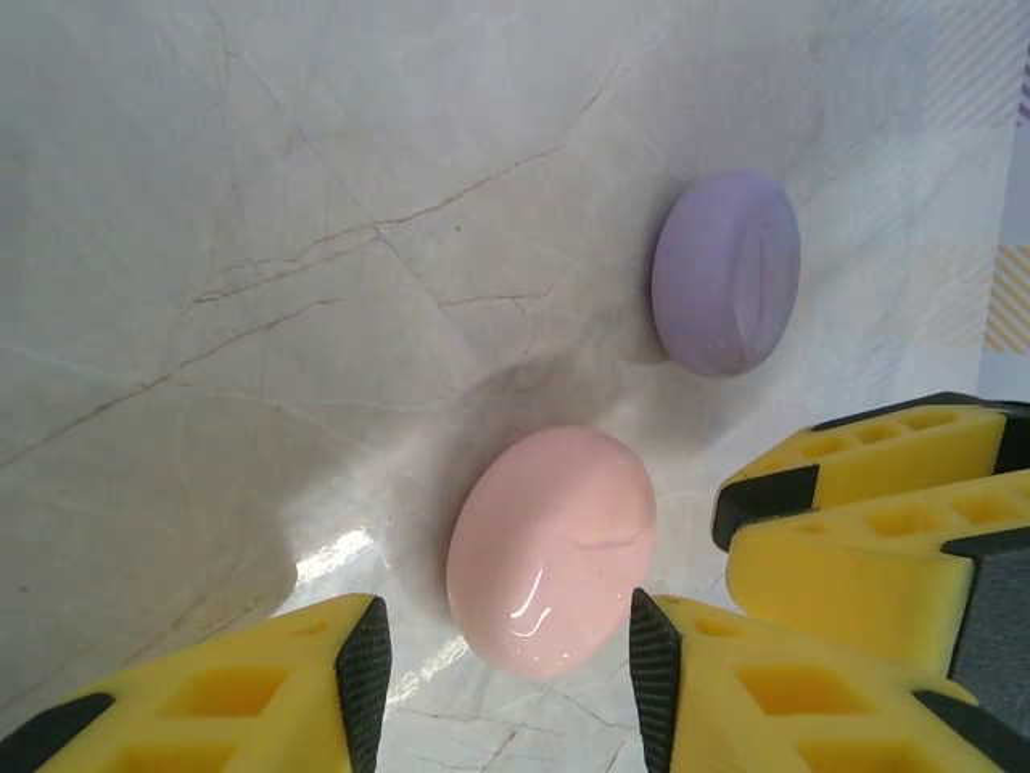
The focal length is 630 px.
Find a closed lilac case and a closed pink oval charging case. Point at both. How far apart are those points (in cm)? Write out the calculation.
Closed lilac case: at (728, 274), depth ≈ 13.8 cm
Closed pink oval charging case: at (551, 548), depth ≈ 10.9 cm
Offset across the image ≈ 6.7 cm
Depth offset = 13.8 − 10.9 = 2.9 cm
Straight-line distance = √(offset across the image² + depth offset²) = √(6.7² + 2.9²) = 7.3 cm
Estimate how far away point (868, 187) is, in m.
0.240
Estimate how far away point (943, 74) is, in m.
0.281
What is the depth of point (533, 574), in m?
0.107
